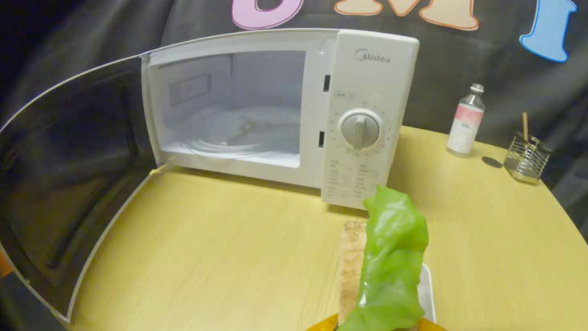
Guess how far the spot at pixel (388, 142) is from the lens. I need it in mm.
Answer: 265 mm
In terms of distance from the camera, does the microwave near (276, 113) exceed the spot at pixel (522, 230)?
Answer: yep
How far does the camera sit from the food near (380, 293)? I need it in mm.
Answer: 88 mm
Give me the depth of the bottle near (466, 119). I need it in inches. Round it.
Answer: 18 in
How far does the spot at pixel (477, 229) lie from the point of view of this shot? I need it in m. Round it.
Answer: 0.28 m
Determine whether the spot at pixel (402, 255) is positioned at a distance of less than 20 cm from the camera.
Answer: yep
